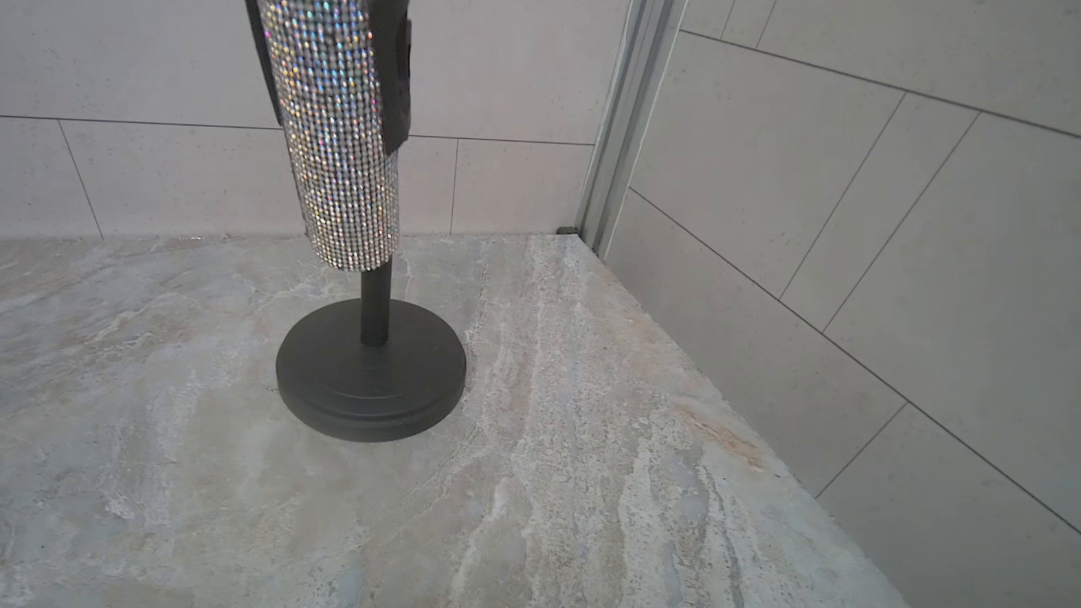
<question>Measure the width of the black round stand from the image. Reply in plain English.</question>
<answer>The estimated width of the black round stand is 11.1 cm.</answer>
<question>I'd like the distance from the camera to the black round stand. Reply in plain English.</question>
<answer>The black round stand is at a depth of 27.7 cm.</answer>
